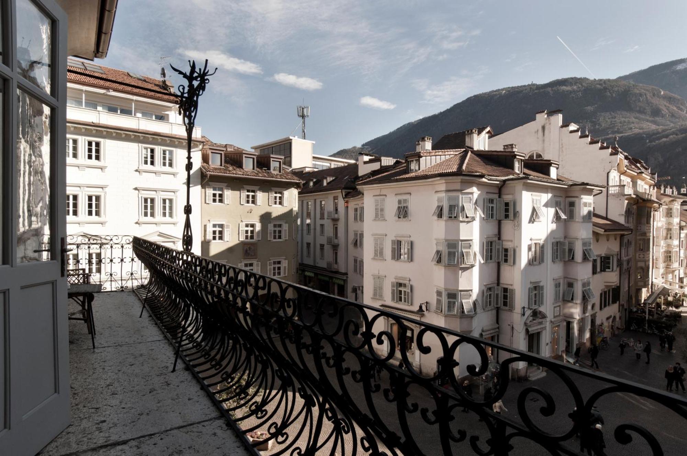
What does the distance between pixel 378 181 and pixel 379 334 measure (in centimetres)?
2412

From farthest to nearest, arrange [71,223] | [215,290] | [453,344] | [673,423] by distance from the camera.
[71,223]
[673,423]
[215,290]
[453,344]

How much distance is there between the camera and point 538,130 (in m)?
35.5

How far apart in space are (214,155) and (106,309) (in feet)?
73.6

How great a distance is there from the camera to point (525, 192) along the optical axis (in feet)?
76.1

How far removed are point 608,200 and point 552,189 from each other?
1133 centimetres

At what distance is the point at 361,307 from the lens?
2422 mm

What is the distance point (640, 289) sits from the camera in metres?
40.8

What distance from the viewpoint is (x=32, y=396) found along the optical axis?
2904mm

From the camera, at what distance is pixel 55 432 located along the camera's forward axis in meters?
3.26

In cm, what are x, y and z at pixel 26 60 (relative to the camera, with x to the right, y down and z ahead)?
(-240, -127, 289)

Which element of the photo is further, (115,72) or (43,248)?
(115,72)

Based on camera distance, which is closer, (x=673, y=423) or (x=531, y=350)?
(x=673, y=423)

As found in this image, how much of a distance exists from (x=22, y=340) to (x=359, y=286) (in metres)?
32.5

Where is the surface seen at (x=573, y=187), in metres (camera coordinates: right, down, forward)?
(15.75, -2.75, 26.12)

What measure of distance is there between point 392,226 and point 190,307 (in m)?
20.5

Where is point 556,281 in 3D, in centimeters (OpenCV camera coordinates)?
(1470, 371, 2631)

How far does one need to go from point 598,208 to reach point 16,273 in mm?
39596

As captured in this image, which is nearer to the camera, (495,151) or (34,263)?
(34,263)

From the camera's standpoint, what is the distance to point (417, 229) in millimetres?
23984

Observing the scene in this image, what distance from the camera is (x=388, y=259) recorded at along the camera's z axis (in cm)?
2578

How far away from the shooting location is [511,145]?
27969 mm

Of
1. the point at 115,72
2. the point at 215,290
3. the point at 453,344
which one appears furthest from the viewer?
the point at 115,72
